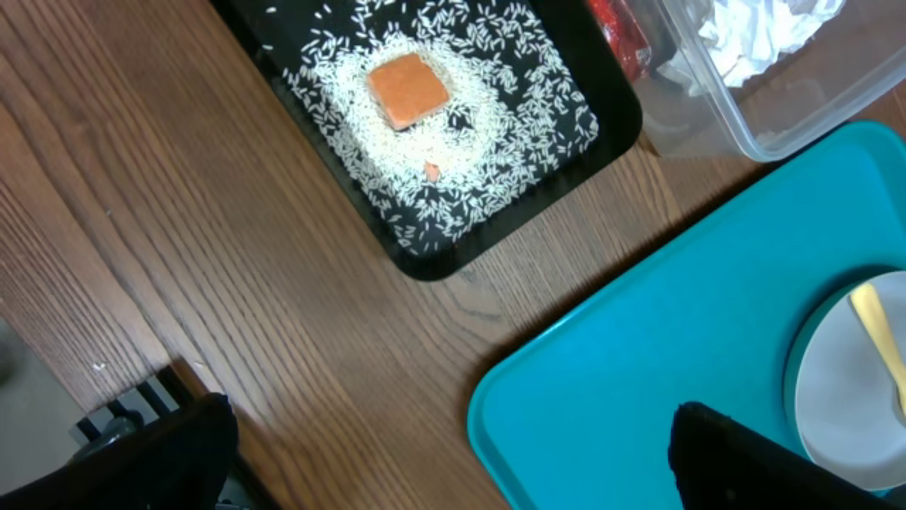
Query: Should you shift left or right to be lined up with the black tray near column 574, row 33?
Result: right
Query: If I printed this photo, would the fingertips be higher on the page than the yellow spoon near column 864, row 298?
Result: no
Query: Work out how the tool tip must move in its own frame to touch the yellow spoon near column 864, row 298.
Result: right by 338 millimeters, down by 124 millimeters, forward by 253 millimeters
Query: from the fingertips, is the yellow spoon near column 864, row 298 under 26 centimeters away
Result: no
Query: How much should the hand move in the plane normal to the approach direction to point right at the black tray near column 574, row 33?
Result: right by 78 millimeters, up by 72 millimeters
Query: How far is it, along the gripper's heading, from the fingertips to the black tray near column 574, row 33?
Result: roughly 265 millimeters
